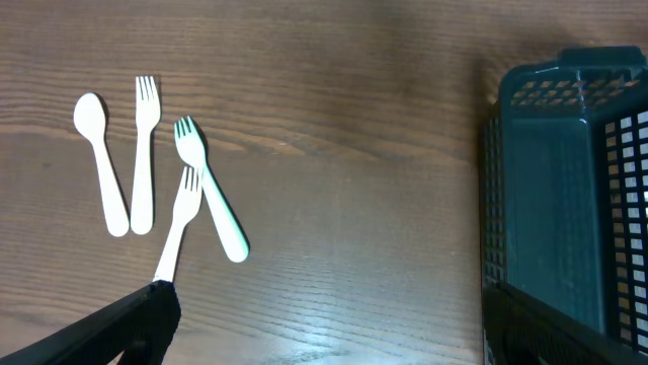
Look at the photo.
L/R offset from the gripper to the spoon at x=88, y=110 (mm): 258 left
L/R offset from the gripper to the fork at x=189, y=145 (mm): 140 left
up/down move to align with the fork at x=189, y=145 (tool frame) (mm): 41 down
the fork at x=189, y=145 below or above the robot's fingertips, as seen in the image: above
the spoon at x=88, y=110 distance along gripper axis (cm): 28.1
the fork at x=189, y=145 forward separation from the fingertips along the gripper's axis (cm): 24.9
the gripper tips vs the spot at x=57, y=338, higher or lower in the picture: higher
